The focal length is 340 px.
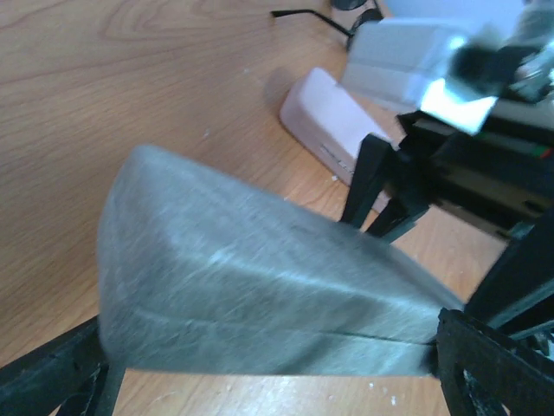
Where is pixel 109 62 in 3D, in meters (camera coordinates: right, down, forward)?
(-0.103, -0.092, 0.211)

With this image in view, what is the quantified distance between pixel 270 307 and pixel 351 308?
0.090 ft

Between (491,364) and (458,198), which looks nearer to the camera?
(491,364)

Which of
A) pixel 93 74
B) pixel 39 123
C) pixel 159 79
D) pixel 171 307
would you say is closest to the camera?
pixel 171 307

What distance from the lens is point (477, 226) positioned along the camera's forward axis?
0.18m

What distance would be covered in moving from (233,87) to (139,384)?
0.716ft

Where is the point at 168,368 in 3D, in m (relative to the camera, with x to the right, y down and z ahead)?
(-0.024, 0.036, 0.077)

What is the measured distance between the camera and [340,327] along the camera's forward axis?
0.313 ft

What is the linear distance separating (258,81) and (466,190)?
0.656 ft

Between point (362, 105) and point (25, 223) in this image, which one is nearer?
point (25, 223)

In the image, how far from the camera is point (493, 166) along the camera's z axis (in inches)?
5.19

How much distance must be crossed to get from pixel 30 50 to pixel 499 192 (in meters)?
0.24

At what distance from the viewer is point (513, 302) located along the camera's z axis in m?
0.11

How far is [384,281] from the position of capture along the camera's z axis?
11.3cm

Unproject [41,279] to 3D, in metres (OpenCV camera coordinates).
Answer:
(-0.103, 0.031, 0.148)

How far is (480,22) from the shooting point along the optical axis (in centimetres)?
8.8

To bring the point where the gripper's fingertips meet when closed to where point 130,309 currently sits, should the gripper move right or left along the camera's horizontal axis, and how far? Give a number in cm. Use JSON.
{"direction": "left", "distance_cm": 3.0}

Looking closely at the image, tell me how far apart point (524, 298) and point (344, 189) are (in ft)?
0.70

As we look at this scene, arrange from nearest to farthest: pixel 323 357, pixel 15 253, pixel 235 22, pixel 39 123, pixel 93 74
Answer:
pixel 323 357 < pixel 15 253 < pixel 39 123 < pixel 93 74 < pixel 235 22

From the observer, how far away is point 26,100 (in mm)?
172

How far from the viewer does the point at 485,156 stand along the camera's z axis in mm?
136

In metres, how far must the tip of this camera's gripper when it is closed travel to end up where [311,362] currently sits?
0.01

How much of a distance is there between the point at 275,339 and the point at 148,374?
10.7cm

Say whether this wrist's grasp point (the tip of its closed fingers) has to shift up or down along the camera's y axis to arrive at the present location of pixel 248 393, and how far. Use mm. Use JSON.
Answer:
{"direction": "down", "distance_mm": 68}

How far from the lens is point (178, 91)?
238 mm

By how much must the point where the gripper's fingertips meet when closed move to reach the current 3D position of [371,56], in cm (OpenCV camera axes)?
(3.1, -8.5, 1.6)

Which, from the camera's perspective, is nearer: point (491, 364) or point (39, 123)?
point (491, 364)
